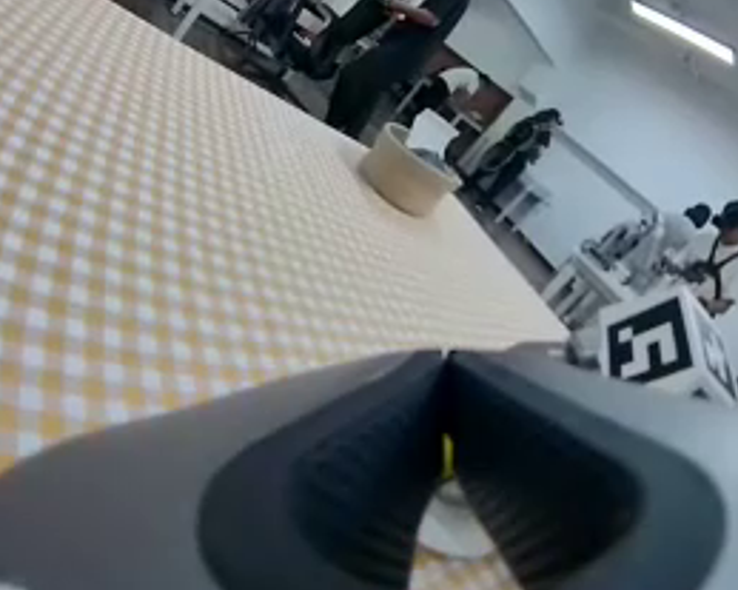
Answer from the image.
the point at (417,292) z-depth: 525 mm.
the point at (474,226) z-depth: 960 mm.
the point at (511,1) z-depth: 3744 mm.
